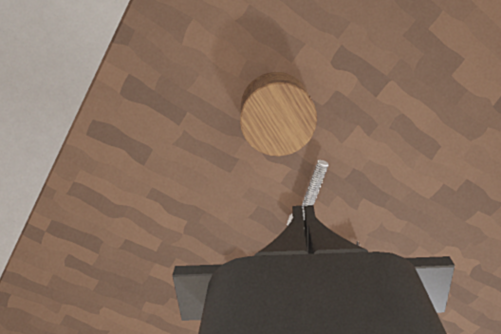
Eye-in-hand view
**Question:** How far are the tips of the gripper jaws from the bolt at pixel (x=314, y=185) (centimeters)?
**Answer:** 8.4 cm

**Question:** In the picture from the camera on the wrist, what's the up/down difference between the spot at (x=374, y=21) and the gripper's direction line (centimeters)?
**Answer:** up: 7.8 cm

**Question:** What's the horizontal offset of the cylinder from the tool tip in this view (centimeters)?
**Answer:** left: 1.2 cm

**Question:** Where does the spot at (x=104, y=330) sit laterally compared with the fingertips (centimeters)?
**Answer:** left: 15.8 cm

